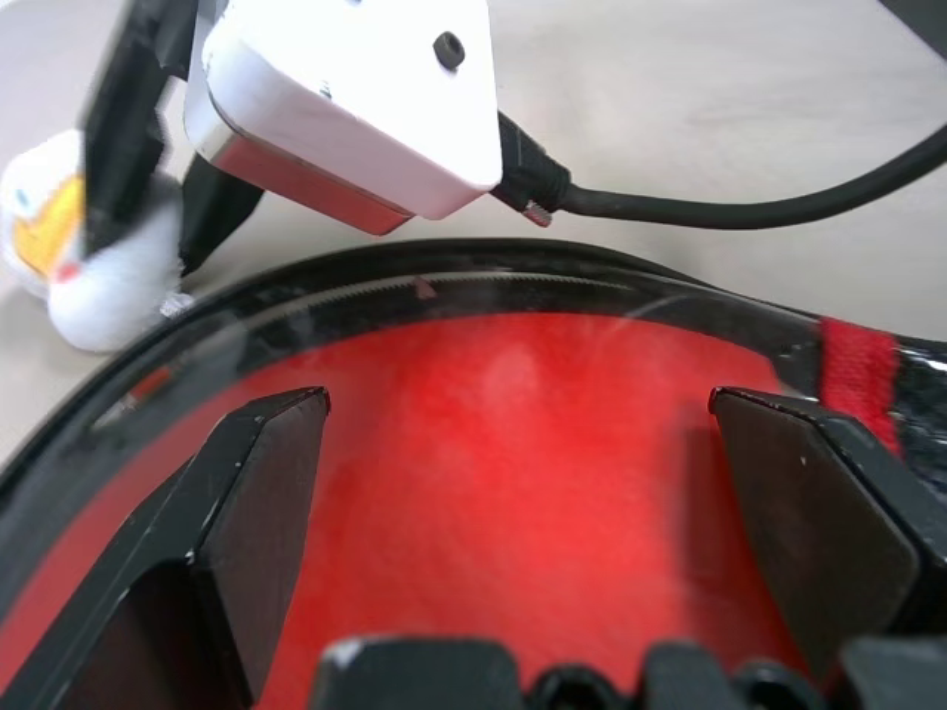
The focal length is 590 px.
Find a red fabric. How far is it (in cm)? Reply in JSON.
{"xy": [860, 355], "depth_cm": 11.1}
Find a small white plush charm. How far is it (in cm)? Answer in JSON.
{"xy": [113, 295], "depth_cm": 16.6}
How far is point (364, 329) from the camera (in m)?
0.14
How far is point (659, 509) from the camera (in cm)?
10.0
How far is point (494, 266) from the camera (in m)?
0.14
